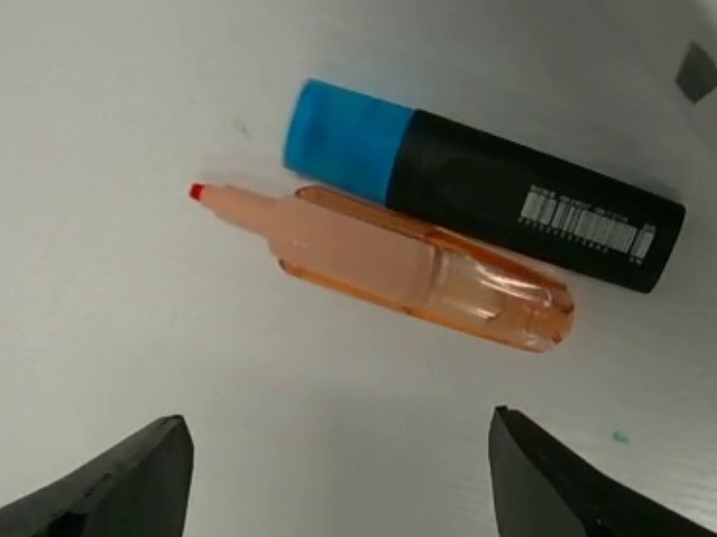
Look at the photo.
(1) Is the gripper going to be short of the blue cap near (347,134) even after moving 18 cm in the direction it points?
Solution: nope
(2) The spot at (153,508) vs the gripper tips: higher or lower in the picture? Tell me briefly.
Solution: In the picture, the spot at (153,508) appears lower than the gripper tips.
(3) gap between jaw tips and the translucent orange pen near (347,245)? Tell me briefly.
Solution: About 7.6 cm from the translucent orange pen near (347,245).
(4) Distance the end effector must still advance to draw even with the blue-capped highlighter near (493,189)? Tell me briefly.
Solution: 7.0 cm ahead.
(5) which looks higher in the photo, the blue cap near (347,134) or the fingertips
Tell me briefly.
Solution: In the photo, the blue cap near (347,134) appears higher than the fingertips.
